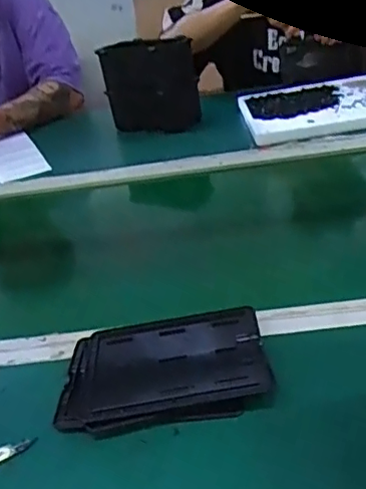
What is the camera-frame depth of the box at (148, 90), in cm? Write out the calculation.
Edges: (103, 79), (198, 79)
Actual size parallel to the image plane: about 18.7 cm
Size in pixels = 198 - 103 = 95 px
Focal length: about 590 px
Depth = focal length * actual size / size in pixels = 590 * 18.7 / 95 = 116.1 cm
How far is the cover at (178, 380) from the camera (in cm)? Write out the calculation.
Edges: (55, 410), (273, 374)
Actual size parallel to the image plane: about 20.3 cm
Size in pixels = sqrt((273 - 55)^2 + (410 - 374)^2) = 221 px
Depth = focal length * actual size / size in pixels = 590 * 20.3 / 221 = 54.2 cm
